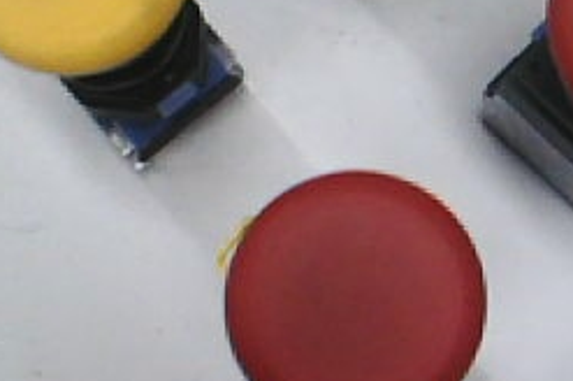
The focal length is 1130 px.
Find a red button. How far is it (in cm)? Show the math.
Location: (353, 303)
Edge pixels: (226, 303), (483, 303)
Size in the image = 483 - 226 = 257 px
Physical size ≈ 3.7 cm
Distance from the camera = focal length * physical size / size in the image = 1130 * 3.7 / 257 = 16.3 cm
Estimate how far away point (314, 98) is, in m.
0.244
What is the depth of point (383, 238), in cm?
16.5
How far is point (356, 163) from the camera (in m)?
0.242
